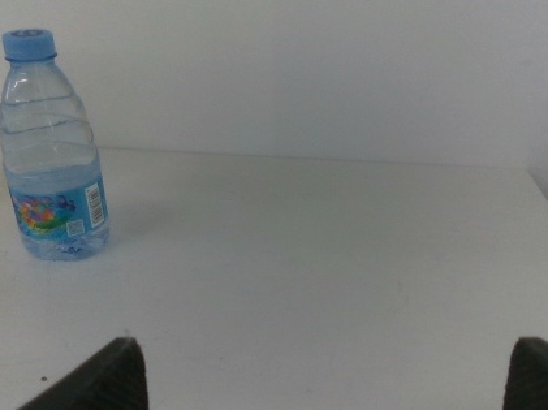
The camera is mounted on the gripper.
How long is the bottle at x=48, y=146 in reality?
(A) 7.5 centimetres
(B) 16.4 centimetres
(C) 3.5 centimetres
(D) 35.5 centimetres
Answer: B
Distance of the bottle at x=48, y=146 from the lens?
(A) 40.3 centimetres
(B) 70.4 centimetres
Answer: A
